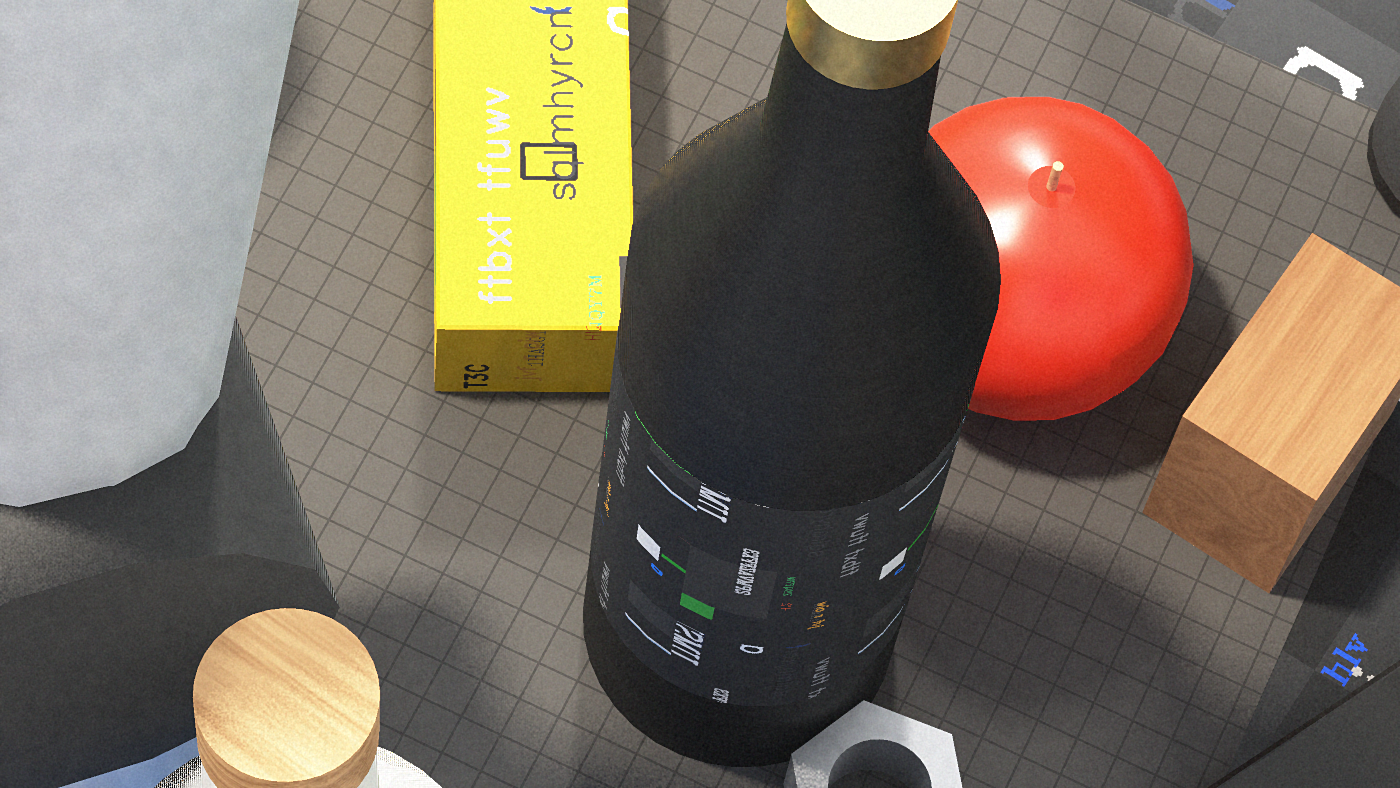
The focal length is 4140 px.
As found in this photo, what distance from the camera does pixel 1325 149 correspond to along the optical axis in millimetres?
1075

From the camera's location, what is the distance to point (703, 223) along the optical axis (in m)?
0.81

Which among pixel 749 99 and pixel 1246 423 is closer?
pixel 1246 423

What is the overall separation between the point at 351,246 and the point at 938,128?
15.3 cm

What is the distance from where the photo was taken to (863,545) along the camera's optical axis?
34.59 inches

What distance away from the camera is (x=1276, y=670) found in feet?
3.31

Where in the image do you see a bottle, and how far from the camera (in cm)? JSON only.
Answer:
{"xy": [787, 393], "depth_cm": 81.5}

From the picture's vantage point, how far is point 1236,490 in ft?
3.24

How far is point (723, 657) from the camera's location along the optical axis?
0.93 meters

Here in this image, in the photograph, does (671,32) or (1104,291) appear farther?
(671,32)

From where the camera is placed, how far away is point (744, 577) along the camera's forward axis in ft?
2.91

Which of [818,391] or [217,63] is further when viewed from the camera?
[818,391]

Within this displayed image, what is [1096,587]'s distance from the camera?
1.02m

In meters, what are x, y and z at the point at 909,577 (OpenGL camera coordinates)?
(0.047, -0.041, -0.929)

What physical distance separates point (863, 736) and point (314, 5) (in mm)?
248

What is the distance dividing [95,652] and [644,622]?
0.19 m

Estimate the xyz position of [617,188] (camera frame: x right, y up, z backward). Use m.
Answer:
(-0.020, 0.050, -1.013)

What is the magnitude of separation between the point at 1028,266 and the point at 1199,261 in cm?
9.7
